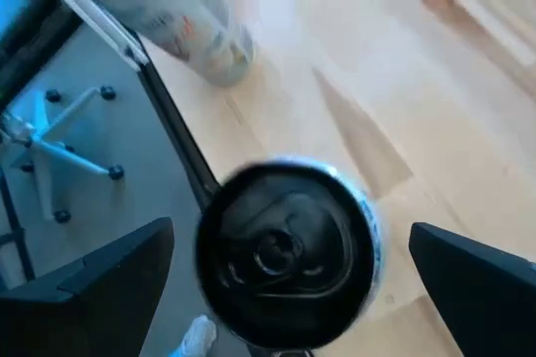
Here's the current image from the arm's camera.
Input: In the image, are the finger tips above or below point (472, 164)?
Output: below
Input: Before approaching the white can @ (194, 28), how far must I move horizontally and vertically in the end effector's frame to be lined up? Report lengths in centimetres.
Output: 6.1 centimetres left, then 7.5 centimetres up
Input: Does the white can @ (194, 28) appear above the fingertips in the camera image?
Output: yes
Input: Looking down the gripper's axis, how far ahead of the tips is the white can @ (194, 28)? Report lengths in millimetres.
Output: 142 millimetres
